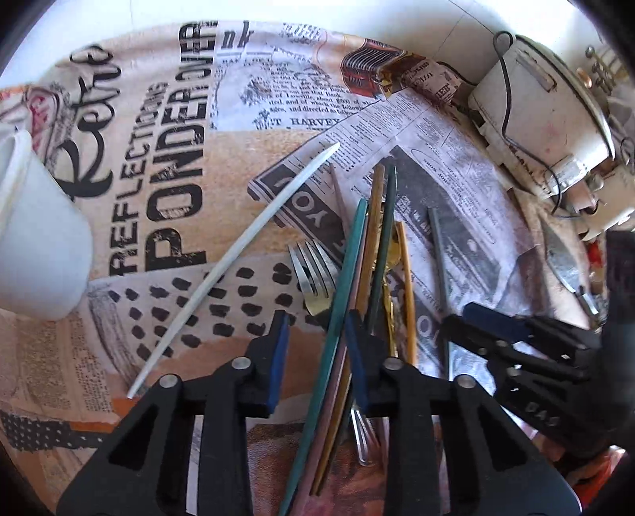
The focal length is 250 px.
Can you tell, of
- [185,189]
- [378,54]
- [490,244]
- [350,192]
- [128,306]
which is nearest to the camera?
[128,306]

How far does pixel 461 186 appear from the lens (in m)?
0.23

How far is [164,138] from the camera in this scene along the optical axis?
0.496 feet

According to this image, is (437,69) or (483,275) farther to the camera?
(437,69)

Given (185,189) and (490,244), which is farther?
(490,244)

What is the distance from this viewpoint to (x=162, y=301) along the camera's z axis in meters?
0.12

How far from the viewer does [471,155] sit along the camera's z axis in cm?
26.4

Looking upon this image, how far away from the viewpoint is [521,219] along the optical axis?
0.24m

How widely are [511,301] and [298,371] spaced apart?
0.747 feet

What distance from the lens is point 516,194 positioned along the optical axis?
24.7 centimetres

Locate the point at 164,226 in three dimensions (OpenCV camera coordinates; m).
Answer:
(-0.097, -0.020, 0.132)

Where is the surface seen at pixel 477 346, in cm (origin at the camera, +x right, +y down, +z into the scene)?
(9.4, 5.2, 11.5)

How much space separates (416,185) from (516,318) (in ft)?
0.46

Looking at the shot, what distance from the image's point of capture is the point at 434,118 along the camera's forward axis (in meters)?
0.27

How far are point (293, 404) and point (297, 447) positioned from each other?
0.095 ft

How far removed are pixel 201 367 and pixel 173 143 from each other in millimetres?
162

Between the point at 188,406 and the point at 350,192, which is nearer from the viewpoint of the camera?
the point at 188,406

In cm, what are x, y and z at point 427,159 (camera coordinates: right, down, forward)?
(11.4, -10.2, 22.2)

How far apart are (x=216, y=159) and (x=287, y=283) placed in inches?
4.11

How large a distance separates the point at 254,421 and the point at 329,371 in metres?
0.05

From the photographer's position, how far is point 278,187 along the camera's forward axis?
6.39 inches

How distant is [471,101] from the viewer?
28.7 cm

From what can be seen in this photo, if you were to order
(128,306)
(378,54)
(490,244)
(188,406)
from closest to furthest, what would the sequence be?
(188,406), (128,306), (490,244), (378,54)
